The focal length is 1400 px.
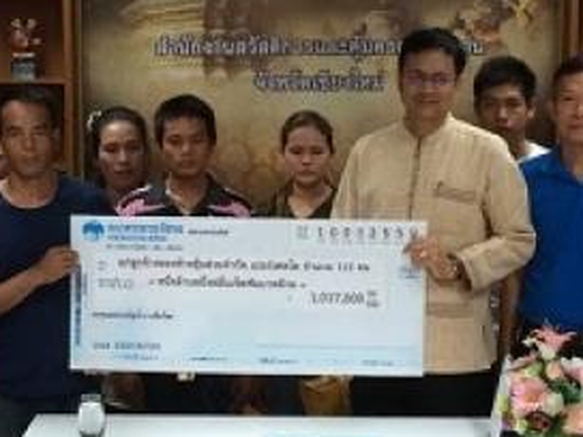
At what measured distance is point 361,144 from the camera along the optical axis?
11.8 feet

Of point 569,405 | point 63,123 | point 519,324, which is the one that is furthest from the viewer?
point 63,123

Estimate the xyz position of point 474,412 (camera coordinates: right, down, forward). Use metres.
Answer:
(0.47, 0.50, 3.62)

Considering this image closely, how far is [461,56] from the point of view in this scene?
3.44 m

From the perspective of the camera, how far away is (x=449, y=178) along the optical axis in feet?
11.3

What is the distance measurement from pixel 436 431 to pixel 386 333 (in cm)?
27

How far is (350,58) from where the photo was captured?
17.0 feet

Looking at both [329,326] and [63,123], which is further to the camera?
[63,123]

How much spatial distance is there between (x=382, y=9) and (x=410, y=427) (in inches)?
83.9

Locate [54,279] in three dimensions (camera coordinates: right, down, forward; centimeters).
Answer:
(-57, 15, 333)

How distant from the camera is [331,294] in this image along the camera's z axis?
3412 mm

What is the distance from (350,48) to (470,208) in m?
1.83

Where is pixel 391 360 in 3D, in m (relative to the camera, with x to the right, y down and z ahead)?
(0.24, 0.35, 3.43)

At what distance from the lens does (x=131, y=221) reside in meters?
3.38

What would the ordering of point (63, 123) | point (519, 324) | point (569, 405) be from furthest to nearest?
point (63, 123), point (519, 324), point (569, 405)

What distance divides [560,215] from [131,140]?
125 centimetres

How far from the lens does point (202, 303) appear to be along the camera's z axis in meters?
3.43

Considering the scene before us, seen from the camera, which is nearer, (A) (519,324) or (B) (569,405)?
(B) (569,405)

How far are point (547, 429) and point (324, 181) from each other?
3.86ft

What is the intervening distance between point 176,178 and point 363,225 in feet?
2.27

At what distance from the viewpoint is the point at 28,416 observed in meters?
3.49

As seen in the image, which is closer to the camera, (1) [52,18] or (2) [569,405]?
(2) [569,405]

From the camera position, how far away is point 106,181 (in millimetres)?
4328
